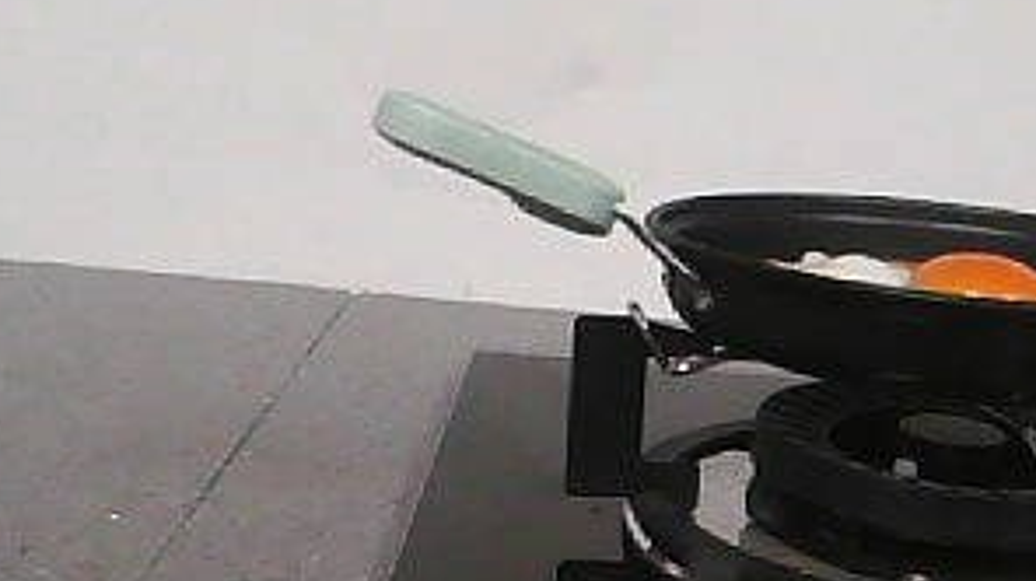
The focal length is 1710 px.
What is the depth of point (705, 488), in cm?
47.6
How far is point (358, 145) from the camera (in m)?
0.721
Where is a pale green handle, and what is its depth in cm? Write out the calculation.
Position in the image: (498, 162)
Edges: (379, 101), (616, 220)
Size in pixels = √((616 − 379)² + (220 − 101)²) = 265 px
Real size ≈ 6.4 cm
Distance from the camera = focal length × real size / size in pixels = 1710 × 6.4 / 265 = 41.3 cm
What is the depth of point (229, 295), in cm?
70.8
